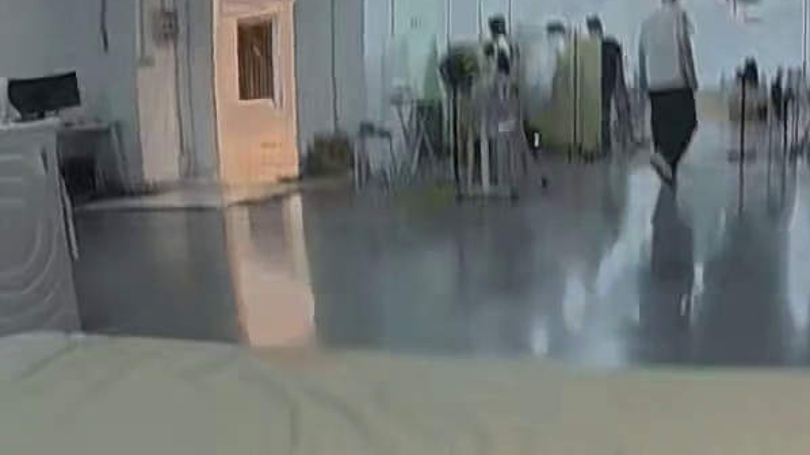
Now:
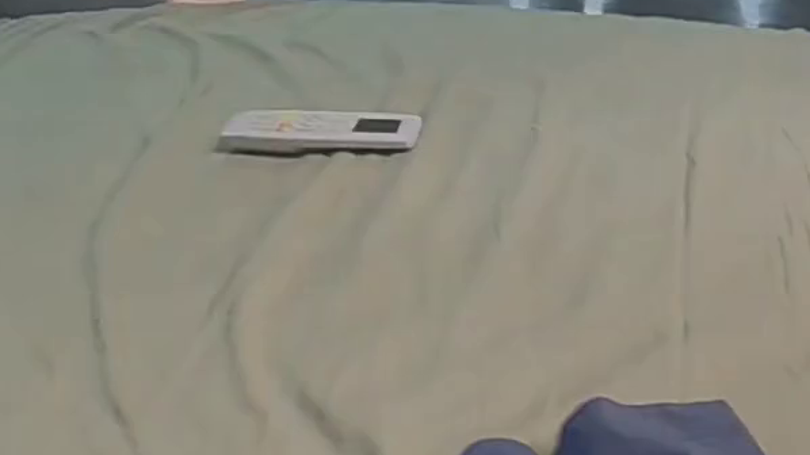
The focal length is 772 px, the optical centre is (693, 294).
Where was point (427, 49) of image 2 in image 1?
[510, 415]
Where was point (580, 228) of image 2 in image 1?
out of view
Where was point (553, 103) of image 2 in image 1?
out of view
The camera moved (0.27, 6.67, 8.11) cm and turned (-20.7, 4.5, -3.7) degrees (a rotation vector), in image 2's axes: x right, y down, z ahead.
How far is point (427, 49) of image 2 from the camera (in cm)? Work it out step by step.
Same point in image 1: (510, 415)
Lens distortion: too large to triangulate
Depth by eye ≈ 73.1 cm
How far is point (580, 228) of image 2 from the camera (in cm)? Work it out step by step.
Same point in image 1: out of view, so can't triangulate
Depth by eye ≈ 48.0 cm
